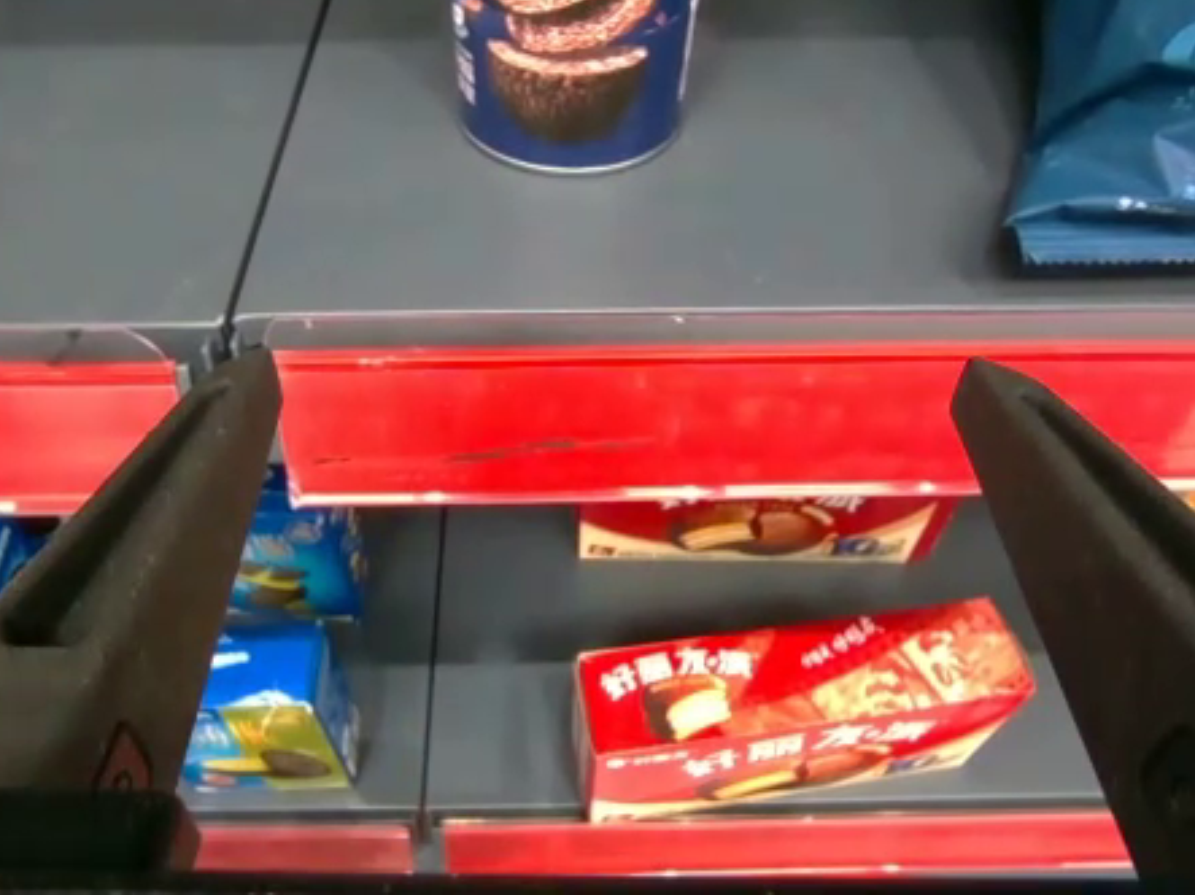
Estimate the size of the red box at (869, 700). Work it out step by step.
Physical span: about 24.4 cm
Edge pixels: (579, 740), (1031, 678)
Apparent span = sqrt((1031 - 579)^2 + (740 - 678)^2) = 456 px
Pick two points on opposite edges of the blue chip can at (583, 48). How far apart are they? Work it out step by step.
Physical span: about 6.1 cm
Edge pixels: (457, 48), (689, 48)
Apparent span = 689 - 457 = 232 px
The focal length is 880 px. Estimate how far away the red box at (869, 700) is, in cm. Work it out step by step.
Depth = focal length * physical span / apparent span = 880 * 24.4 / 456 = 47.1 cm
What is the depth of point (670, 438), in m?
0.216
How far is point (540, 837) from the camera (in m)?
0.535
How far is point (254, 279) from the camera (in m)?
0.216
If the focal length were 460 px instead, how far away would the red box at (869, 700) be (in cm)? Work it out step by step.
Depth = focal length * physical span / apparent span = 460 * 24.4 / 456 = 24.6 cm
